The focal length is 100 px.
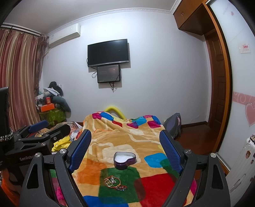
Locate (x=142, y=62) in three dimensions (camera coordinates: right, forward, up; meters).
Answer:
(0.310, 1.556, 0.733)

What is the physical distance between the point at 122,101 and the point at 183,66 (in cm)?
133.1

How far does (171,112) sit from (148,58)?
3.466ft

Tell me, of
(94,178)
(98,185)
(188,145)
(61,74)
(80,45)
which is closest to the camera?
(98,185)

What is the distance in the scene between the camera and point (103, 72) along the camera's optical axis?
1.573 m

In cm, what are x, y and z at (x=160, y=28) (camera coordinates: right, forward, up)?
(69.8, 136.5, 146.9)

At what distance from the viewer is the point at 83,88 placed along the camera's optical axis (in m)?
1.734

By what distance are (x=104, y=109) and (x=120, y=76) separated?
657mm

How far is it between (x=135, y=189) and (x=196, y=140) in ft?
5.352

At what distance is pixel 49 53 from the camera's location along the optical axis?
5.287 feet

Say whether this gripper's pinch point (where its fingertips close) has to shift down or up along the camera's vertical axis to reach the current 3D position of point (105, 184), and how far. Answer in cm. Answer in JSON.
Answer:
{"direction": "down", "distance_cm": 24.4}

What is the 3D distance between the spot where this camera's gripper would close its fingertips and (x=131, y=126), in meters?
0.876

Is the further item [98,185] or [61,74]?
[61,74]

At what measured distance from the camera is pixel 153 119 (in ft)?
3.161

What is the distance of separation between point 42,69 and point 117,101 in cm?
206.9

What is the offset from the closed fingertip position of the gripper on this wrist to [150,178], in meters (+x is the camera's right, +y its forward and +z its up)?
(0.093, 0.142, -0.227)

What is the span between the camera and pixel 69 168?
6.2cm

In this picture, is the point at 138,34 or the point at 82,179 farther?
the point at 138,34

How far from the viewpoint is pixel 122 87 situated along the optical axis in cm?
167.8

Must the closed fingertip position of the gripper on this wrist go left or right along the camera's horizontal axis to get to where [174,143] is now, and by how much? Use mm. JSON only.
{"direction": "right", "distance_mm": 53}

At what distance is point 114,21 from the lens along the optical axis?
4.602 feet

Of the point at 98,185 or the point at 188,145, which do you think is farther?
the point at 188,145

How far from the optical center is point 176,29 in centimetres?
132.2

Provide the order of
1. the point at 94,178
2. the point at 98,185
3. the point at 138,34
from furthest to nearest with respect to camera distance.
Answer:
the point at 138,34 > the point at 94,178 > the point at 98,185

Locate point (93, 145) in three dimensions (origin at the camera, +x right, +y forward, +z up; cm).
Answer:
(-17.6, 51.5, -23.2)

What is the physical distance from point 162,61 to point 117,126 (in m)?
1.371

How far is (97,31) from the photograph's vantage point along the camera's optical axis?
4.833ft
